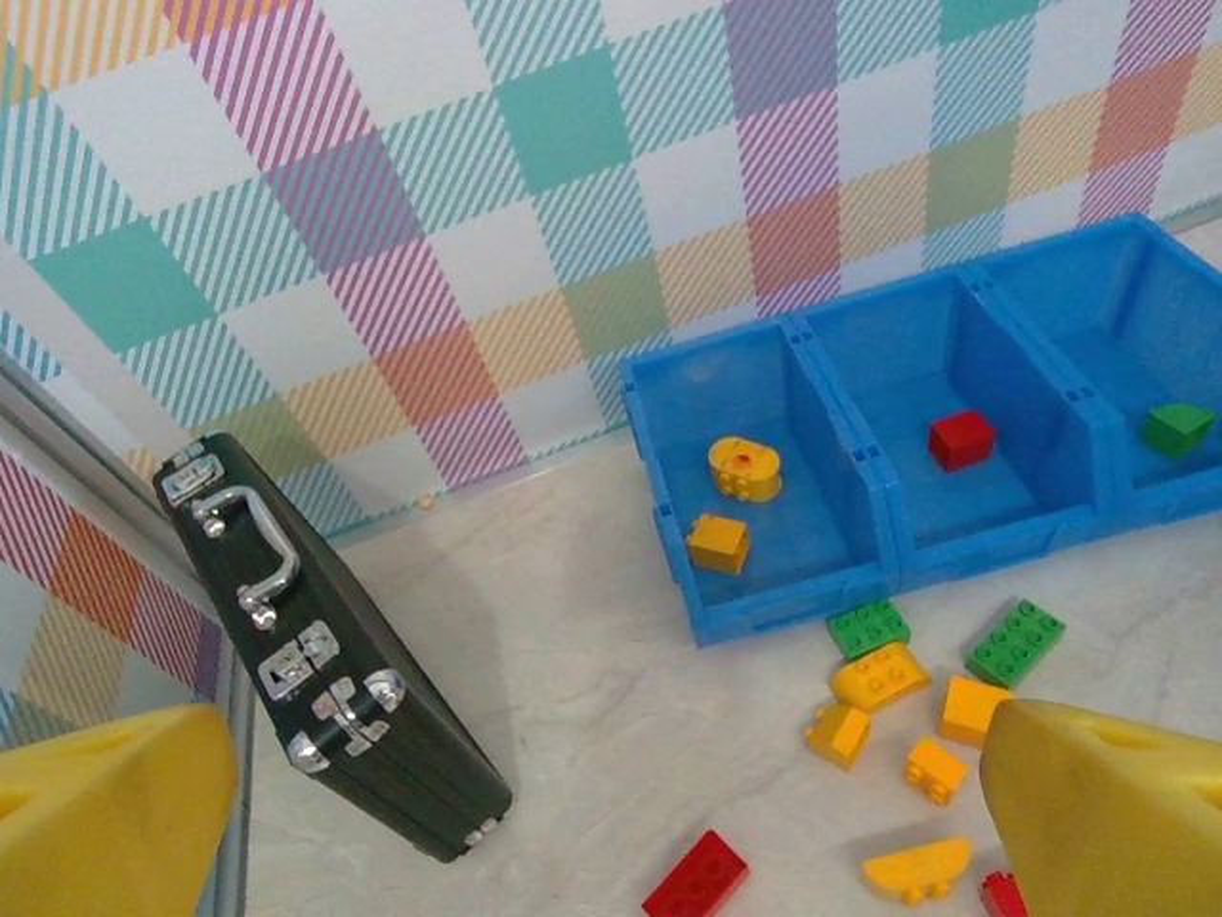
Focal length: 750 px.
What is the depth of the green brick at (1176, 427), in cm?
55.9
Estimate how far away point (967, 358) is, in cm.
64.8
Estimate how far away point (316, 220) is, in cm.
55.9
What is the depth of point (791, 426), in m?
0.687
